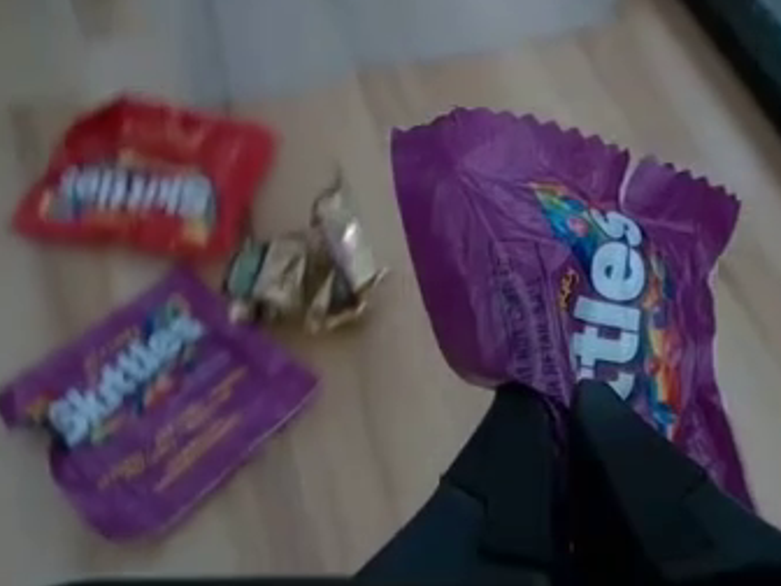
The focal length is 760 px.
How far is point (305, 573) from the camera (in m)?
0.228
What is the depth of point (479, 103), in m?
0.343
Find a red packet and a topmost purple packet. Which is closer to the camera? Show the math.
Red packet: pixel (156, 170), depth ≈ 28.7 cm
Topmost purple packet: pixel (563, 245), depth ≈ 11.7 cm
Comparison: 11.7 < 28.7
Closer: topmost purple packet
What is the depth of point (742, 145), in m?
0.350
